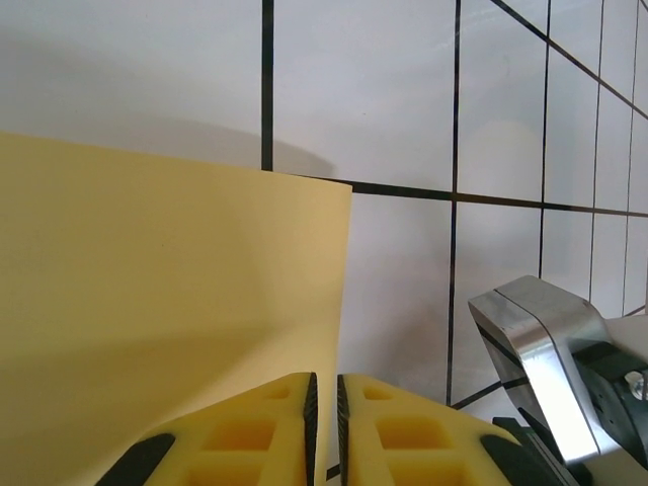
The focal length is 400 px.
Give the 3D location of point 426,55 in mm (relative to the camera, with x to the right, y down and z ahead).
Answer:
(43, -78, 164)

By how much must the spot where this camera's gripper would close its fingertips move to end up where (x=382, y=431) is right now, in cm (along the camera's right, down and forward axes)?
(0.9, -0.3, -2.6)

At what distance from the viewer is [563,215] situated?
271 millimetres

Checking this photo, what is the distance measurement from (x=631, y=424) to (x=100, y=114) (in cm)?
13.9

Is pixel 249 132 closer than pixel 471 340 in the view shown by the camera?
Yes

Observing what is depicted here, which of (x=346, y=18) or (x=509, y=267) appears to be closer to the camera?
(x=346, y=18)

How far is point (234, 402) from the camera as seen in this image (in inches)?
2.94

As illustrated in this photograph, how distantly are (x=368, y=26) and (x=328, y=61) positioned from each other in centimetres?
2.5

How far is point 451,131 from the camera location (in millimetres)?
178

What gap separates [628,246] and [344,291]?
37.8 centimetres

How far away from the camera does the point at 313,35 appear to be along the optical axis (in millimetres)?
126

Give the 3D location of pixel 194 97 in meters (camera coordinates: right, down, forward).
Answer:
(-0.033, -0.038, 0.102)

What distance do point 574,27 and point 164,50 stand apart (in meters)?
0.29

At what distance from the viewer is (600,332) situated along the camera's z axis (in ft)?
0.32

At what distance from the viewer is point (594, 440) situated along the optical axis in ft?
0.34

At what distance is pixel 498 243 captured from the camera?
211mm

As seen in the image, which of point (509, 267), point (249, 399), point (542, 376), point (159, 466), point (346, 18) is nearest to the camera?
point (159, 466)

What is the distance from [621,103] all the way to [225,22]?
382 millimetres

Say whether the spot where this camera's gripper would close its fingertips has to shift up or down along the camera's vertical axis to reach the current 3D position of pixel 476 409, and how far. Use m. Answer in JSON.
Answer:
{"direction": "down", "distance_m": 0.050}

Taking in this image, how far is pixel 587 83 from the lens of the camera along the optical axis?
29.0cm

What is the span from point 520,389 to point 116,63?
0.14 m

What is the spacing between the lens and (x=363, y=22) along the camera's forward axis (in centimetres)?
14.0

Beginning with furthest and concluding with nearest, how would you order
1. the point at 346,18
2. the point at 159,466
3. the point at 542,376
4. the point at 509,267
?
the point at 509,267 > the point at 346,18 > the point at 542,376 > the point at 159,466

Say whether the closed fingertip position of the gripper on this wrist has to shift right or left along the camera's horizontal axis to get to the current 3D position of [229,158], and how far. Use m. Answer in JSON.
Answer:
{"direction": "left", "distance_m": 0.027}

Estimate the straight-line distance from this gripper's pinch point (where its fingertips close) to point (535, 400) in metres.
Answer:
0.06

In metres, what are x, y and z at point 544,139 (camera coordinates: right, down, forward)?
(0.136, -0.065, 0.244)
